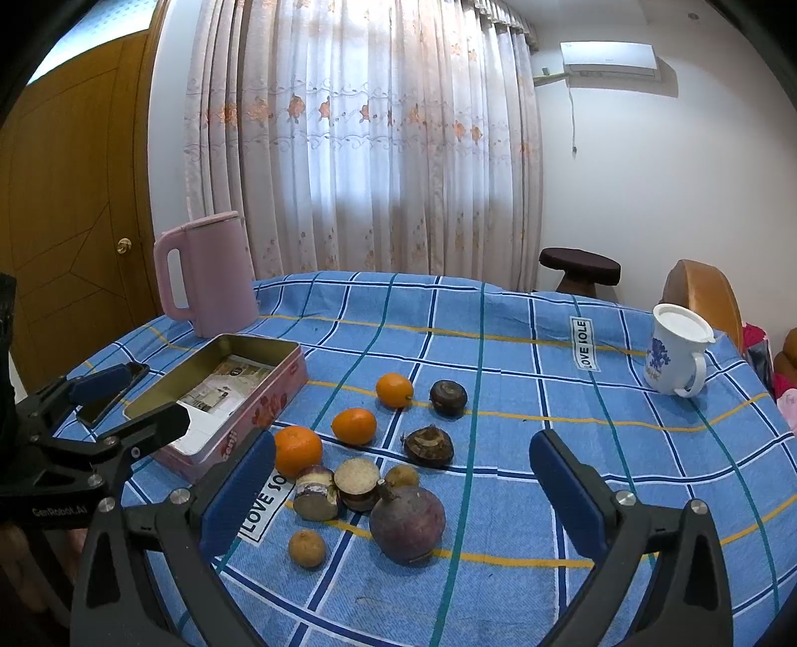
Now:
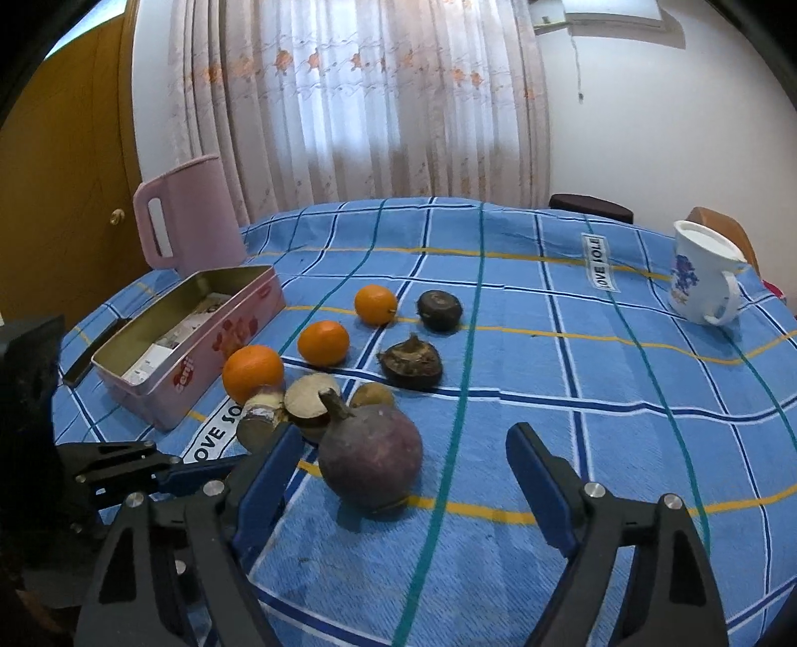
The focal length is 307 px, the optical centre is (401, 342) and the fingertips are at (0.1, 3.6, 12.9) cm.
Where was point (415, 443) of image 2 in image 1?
[442, 514]
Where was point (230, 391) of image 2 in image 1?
[281, 467]
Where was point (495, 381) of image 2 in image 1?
[493, 461]
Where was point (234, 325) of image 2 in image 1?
[269, 401]
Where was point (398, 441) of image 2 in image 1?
[432, 515]
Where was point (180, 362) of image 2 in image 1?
[226, 435]
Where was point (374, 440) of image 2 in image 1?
[417, 515]
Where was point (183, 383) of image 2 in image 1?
[228, 453]
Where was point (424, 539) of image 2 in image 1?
[445, 578]
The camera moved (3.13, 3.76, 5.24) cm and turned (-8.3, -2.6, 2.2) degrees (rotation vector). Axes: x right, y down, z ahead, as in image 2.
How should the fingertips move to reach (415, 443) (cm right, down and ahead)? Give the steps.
Match in image 1: (442, 514)
Lens distortion: too large to triangulate
Estimated depth ~ 13.0 cm
Right of the camera = (x - centre x) * depth / focal length = (415 - 401) * 13.0 / 307 = 0.6 cm
Down from the camera = (y - centre y) * depth / focal length = (443 - 342) * 13.0 / 307 = 4.3 cm
Offset = (right, down, depth) - fingertips = (0.6, 4.3, 13.0) - (0.1, 3.6, 12.9) = (0.5, 0.7, 0.1) cm
Between the fingers? yes
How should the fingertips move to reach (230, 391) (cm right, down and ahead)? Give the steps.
Match in image 1: (281, 467)
Lens distortion: too large to triangulate
Estimated depth ~ 18.7 cm
Right of the camera ~ -11.9 cm
Down from the camera ~ 3.4 cm
Offset = (right, down, depth) - fingertips = (-11.9, 3.4, 18.7) - (0.1, 3.6, 12.9) = (-12.0, -0.2, 5.8) cm
Between the fingers? no
